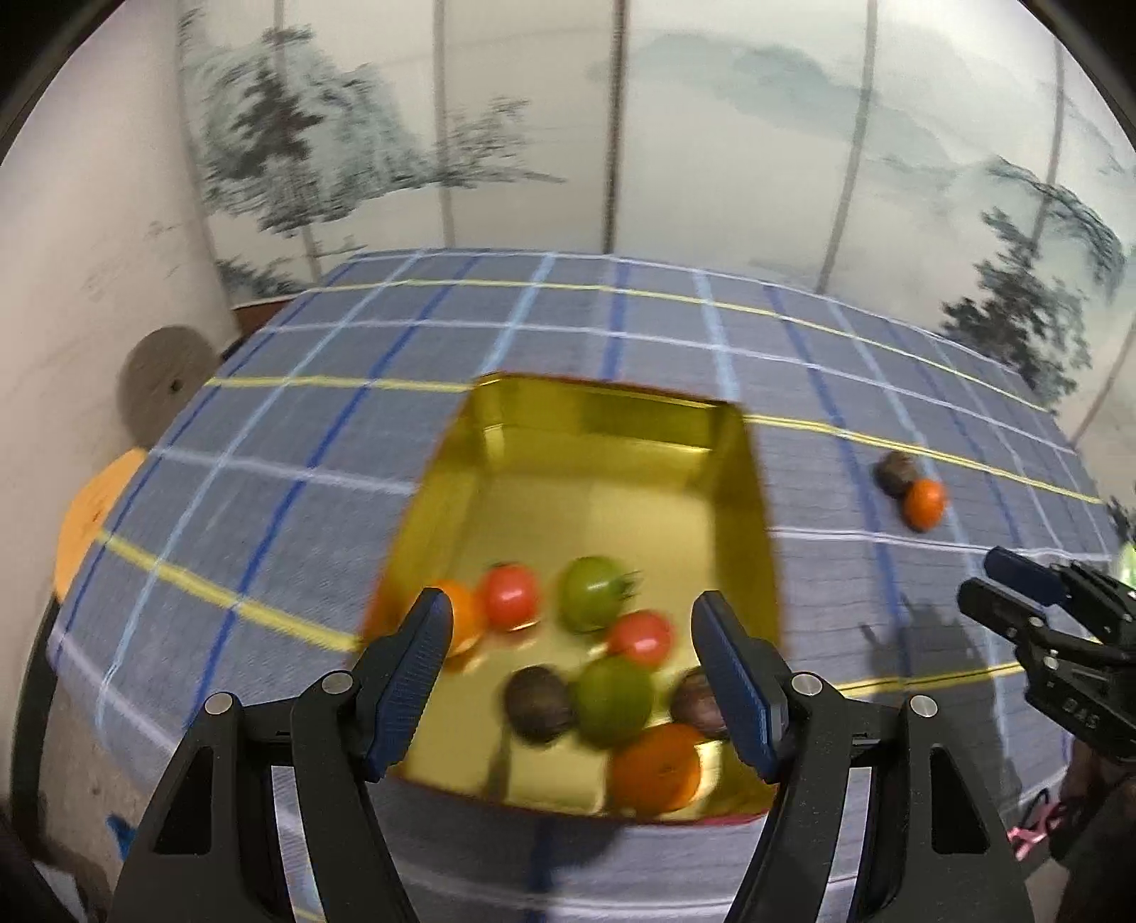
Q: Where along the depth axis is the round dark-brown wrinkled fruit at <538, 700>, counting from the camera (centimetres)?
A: 17 cm
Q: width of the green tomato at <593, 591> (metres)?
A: 0.03 m
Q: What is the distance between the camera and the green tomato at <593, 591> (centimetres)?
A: 19 cm
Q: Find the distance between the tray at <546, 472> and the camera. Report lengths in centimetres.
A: 28 cm
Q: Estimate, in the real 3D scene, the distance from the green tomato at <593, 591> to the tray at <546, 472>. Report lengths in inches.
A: 4 in
